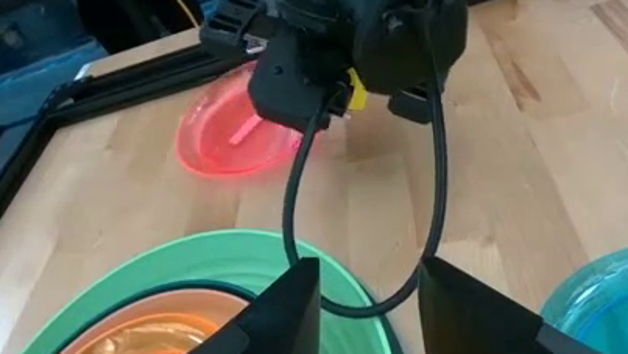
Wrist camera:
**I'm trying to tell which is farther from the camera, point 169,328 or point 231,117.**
Point 231,117, I'd say.

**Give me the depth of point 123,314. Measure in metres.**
Its depth is about 0.306 meters.

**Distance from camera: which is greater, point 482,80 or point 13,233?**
Point 13,233 is further away.

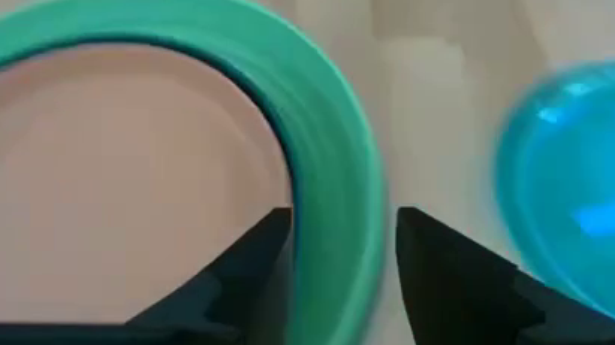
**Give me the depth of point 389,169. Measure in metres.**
Its depth is about 0.241 meters.

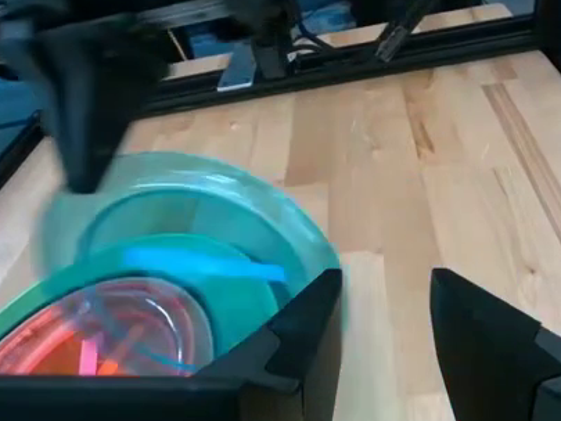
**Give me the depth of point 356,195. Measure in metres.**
Its depth is about 0.425 meters.

